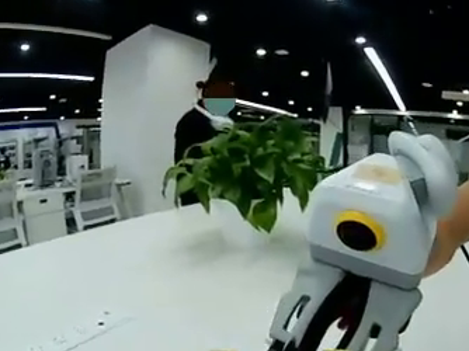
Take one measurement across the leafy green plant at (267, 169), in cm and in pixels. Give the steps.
Real size ~ 32.7 cm
Edges: (202, 204), (316, 144)
Apparent size = sqrt((316 - 202)**2 + (204 - 144)**2) = 129 px
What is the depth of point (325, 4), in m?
2.812
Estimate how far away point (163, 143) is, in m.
3.071
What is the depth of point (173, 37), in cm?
295.5
